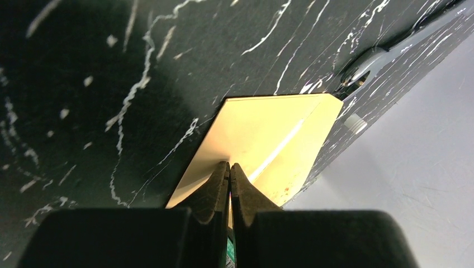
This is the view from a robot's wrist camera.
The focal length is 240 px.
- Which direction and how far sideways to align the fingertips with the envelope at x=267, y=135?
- 2.5 cm to the right.
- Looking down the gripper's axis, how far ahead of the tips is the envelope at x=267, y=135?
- About 1.8 cm.
